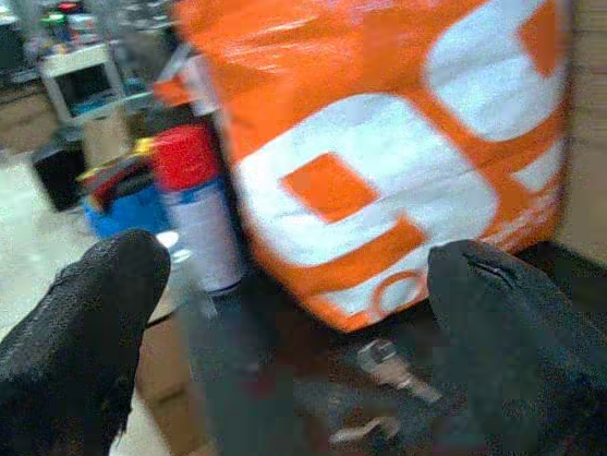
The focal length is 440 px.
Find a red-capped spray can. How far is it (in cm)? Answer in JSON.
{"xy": [186, 164], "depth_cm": 44.2}
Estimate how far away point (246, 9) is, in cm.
32.6
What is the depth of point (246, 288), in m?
0.530
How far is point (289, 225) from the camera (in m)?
0.386
